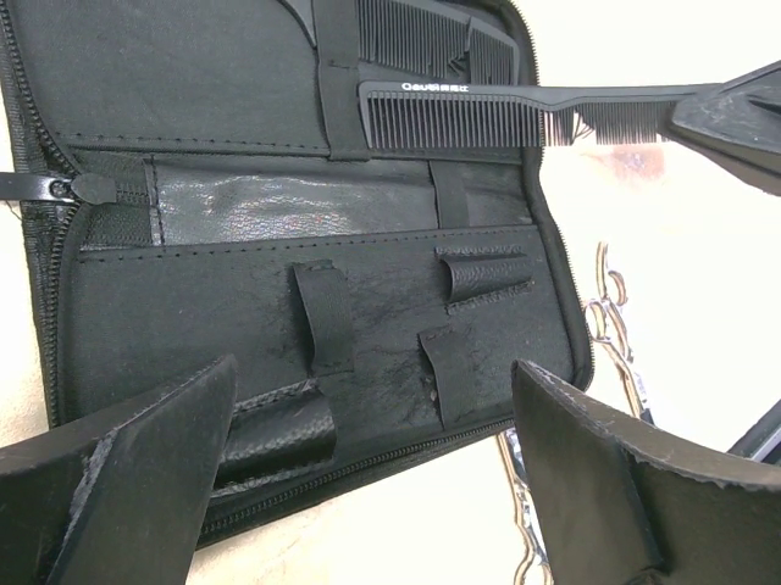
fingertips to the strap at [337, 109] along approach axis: 9.9 centimetres
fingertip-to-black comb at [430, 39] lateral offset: 2.4 centimetres right
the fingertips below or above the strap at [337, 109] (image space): below
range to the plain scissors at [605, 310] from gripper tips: 19.3 centimetres
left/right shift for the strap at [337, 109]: 1.5 centimetres left
